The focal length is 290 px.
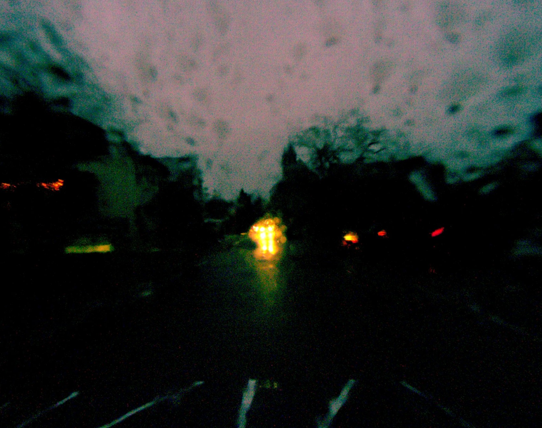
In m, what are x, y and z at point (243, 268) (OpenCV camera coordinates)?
(-1.16, 2.21, 11.76)

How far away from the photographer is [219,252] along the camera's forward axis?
738 inches

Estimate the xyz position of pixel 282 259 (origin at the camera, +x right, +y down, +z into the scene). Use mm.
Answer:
(508, 2220, 14084)

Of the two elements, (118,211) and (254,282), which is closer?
(254,282)

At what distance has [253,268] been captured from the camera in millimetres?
11794

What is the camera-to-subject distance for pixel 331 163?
96.9ft

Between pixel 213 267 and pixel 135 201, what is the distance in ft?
34.9

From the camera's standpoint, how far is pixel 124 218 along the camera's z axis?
18337mm

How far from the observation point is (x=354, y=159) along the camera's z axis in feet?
109

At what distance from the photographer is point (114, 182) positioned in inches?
718

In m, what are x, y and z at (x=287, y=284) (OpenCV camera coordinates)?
(0.43, 2.01, 8.26)

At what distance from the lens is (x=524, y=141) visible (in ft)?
107

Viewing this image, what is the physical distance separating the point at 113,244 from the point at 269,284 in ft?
35.8

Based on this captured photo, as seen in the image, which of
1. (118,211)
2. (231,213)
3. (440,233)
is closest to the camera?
(440,233)

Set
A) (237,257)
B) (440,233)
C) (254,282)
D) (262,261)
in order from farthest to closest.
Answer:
1. (440,233)
2. (237,257)
3. (262,261)
4. (254,282)

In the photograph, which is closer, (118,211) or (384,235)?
(384,235)

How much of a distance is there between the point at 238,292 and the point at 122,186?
14381 millimetres

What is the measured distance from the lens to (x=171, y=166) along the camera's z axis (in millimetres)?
37444

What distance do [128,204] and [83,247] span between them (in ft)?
15.2

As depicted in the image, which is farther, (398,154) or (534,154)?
(534,154)

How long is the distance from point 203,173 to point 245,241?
825 centimetres

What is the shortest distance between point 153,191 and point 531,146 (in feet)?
120

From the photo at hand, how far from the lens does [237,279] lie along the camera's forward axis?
9206 millimetres
